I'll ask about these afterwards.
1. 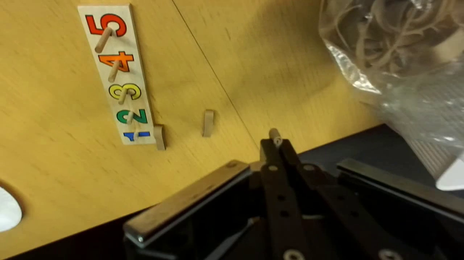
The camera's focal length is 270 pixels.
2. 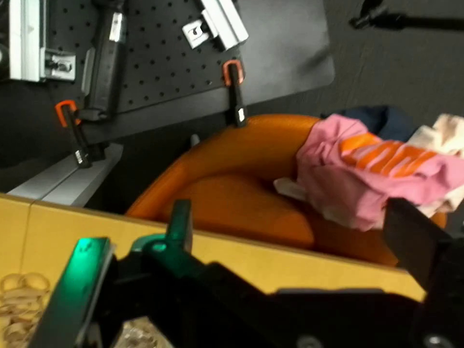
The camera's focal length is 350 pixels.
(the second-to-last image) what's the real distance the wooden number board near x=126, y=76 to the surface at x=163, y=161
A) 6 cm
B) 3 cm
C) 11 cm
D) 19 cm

D

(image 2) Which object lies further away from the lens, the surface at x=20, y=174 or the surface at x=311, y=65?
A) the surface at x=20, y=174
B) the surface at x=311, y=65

A

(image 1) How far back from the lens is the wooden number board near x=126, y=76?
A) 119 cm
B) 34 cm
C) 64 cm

B

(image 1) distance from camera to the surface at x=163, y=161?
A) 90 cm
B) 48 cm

B

